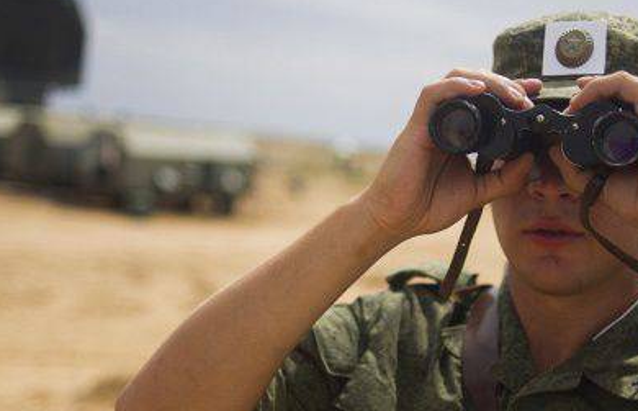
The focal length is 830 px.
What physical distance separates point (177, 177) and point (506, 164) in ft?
53.5

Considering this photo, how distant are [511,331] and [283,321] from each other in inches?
21.1

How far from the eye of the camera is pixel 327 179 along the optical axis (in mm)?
34061

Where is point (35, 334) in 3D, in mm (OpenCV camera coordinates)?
(-2659, 1226, 8066)

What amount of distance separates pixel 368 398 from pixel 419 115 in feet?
2.03

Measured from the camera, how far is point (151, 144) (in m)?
17.7

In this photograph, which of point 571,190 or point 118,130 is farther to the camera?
point 118,130

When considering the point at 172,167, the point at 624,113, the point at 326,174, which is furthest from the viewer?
the point at 326,174

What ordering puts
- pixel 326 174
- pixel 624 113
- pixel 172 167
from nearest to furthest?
pixel 624 113
pixel 172 167
pixel 326 174

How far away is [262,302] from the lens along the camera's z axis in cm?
172

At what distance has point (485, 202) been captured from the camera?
5.99 feet

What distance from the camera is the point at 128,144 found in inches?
685

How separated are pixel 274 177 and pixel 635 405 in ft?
101

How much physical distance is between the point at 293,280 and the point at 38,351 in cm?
644

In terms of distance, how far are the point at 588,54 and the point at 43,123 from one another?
17640 millimetres

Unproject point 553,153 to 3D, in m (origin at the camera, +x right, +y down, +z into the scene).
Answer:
(0.53, -0.12, 1.84)

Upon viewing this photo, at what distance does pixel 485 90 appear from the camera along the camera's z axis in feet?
5.68

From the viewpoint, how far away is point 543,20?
1.98 metres

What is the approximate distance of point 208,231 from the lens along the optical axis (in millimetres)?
15794

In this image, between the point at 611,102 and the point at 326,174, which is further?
the point at 326,174

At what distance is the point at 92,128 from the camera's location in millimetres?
18558

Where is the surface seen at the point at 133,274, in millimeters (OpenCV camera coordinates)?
(-2315, 872, 10683)

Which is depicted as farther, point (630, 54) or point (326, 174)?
point (326, 174)
